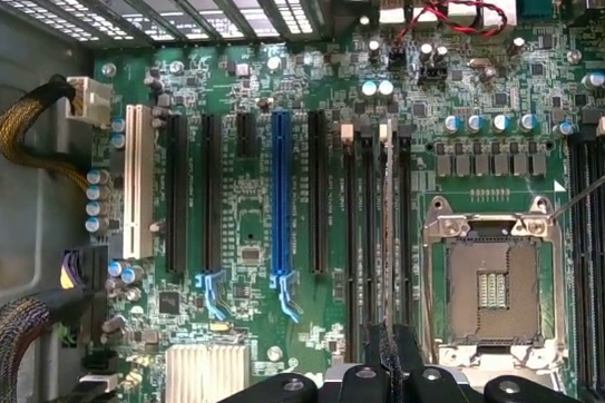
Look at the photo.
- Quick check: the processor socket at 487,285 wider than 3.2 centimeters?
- yes
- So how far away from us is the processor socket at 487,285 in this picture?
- 24.2 centimeters
